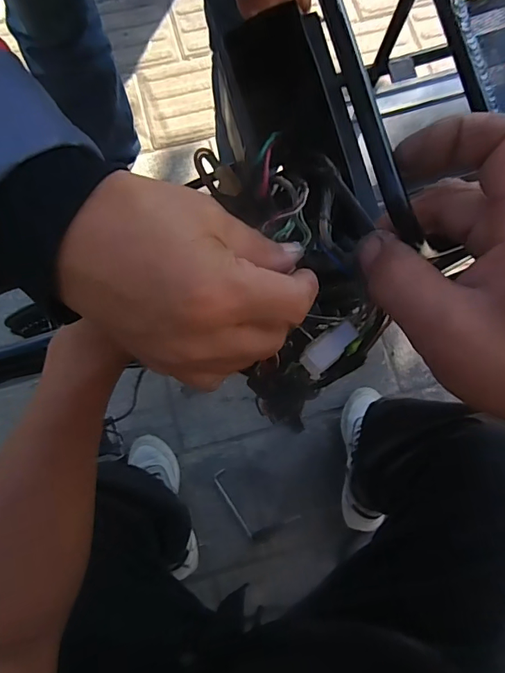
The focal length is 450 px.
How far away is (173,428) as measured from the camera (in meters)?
0.894

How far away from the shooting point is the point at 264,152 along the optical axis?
0.253m

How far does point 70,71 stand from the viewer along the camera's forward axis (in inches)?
29.95

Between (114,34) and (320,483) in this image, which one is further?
(114,34)

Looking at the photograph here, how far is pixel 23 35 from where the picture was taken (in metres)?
0.715

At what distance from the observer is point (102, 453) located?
79.3cm

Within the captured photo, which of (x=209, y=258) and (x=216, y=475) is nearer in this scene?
(x=209, y=258)

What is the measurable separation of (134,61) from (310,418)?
98.3cm

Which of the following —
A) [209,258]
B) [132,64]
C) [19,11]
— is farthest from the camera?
[132,64]

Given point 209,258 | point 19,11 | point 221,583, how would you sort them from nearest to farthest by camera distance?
point 209,258
point 19,11
point 221,583

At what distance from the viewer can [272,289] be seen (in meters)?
0.186

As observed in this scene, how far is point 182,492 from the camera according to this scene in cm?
86.6

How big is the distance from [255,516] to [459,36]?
2.646 feet

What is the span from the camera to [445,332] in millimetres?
186

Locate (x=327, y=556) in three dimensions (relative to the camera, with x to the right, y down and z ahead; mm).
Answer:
(145, 427, 836)

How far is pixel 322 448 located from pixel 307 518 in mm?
140

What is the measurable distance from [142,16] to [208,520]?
4.100 feet

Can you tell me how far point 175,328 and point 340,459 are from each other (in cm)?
75.9

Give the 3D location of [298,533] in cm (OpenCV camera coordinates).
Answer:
(9.0, 38.8, 85.4)

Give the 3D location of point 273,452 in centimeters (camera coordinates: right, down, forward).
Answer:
(4.2, 23.5, 88.0)

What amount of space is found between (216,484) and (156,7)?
1.193m

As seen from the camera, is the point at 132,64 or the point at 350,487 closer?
the point at 350,487

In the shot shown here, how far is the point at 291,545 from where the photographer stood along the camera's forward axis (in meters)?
0.850
